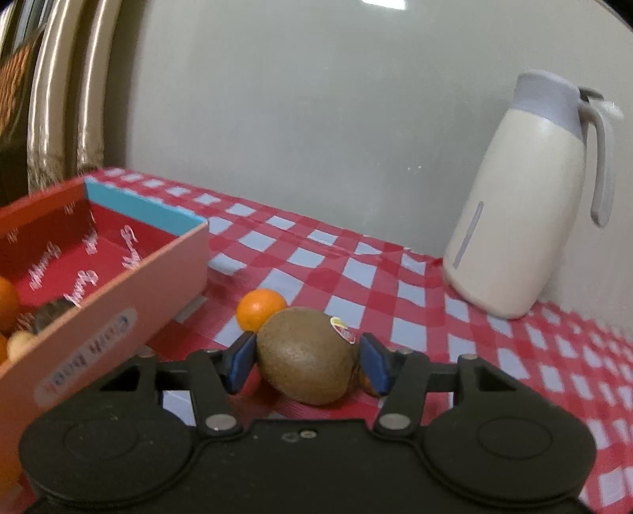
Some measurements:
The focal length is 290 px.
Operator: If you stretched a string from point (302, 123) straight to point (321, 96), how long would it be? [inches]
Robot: about 1.9in
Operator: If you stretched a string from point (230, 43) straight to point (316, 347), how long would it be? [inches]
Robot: about 18.2in
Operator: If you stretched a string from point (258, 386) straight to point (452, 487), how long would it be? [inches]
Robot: about 5.3in
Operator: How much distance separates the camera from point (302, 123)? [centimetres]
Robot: about 37.8cm
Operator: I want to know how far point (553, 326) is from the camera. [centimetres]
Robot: about 26.9cm
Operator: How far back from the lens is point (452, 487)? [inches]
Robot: about 1.4in
